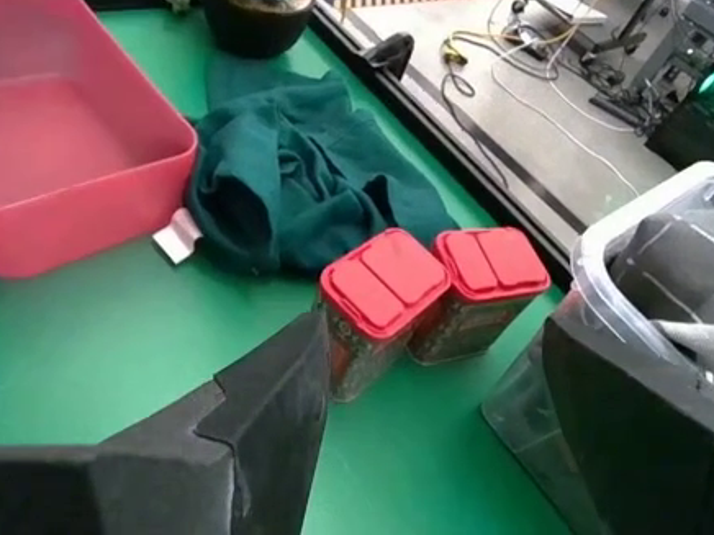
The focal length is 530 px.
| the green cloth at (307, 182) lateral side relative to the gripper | Left |
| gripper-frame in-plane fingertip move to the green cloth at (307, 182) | 7.0 cm to the left, 3.4 cm down |
